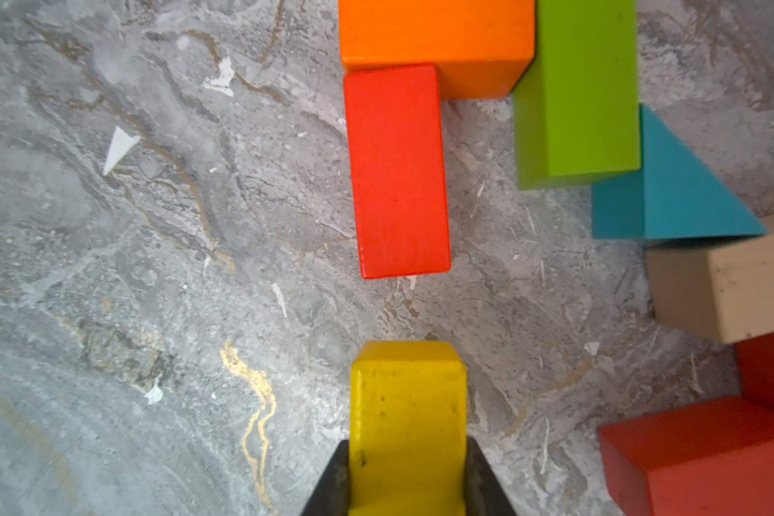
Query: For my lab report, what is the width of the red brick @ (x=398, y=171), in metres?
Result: 0.029 metres
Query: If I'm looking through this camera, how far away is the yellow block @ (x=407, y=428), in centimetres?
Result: 7.5 centimetres
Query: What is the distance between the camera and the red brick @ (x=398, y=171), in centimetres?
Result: 10.4 centimetres
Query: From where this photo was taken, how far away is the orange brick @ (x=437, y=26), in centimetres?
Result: 10.1 centimetres
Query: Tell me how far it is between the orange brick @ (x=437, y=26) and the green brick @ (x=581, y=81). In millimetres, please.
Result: 47 millimetres
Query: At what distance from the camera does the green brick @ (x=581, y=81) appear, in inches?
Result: 4.0 inches
